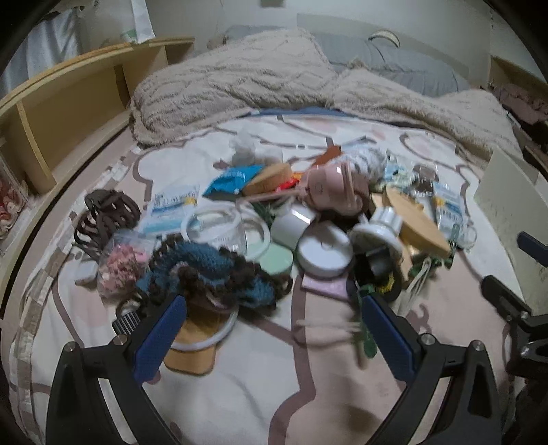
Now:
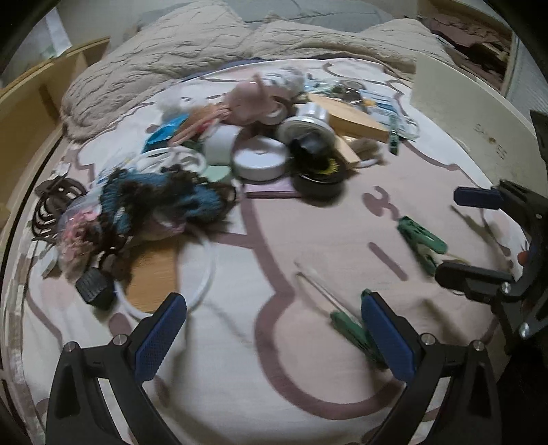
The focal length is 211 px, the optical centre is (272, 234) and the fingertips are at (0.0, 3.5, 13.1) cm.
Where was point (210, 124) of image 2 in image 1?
[286, 202]
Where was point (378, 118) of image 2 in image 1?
[444, 223]
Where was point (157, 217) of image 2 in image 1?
[209, 297]
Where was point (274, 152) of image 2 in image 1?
[339, 251]
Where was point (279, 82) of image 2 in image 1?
[362, 167]
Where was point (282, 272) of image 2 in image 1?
[312, 374]
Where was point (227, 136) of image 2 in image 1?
[299, 224]
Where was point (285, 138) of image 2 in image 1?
[354, 241]
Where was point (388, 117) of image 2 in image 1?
[453, 222]
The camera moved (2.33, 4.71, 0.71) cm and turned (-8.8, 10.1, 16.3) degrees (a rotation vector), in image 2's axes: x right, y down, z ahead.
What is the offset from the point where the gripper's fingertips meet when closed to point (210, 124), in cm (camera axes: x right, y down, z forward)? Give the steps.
Match in image 1: (286, 202)
Lens distortion: too large to triangulate
Estimated depth ≈ 16.9 cm
Right of the camera ≈ -5.7 cm
Down from the camera ≈ -10.1 cm
From the fingertips = (right, down, depth) − fingertips = (-5.7, -10.1, 16.9) − (0.0, 3.5, 13.1) = (-5.7, -13.6, 3.8) cm
Between the fingers? no
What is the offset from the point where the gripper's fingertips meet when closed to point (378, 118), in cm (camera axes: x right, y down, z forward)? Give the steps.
Match in image 1: (444, 223)
Lens distortion: too large to triangulate
Estimated depth ≈ 21.1 cm
Right of the camera ≈ 13.4 cm
Down from the camera ≈ -14.7 cm
From the fingertips = (right, down, depth) − fingertips = (13.4, -14.7, 21.1) − (0.0, 3.5, 13.1) = (13.4, -18.2, 8.0) cm
Between the fingers? no
